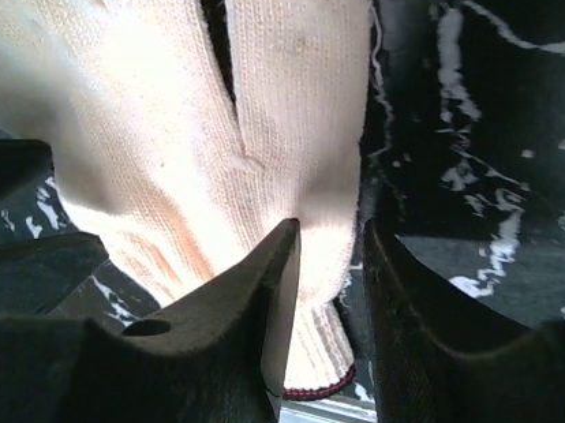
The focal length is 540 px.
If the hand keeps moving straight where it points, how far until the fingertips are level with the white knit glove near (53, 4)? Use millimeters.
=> Roughly 36 millimeters ahead of the tips.
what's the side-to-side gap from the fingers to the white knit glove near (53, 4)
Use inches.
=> Something like 2.8 inches to the left.
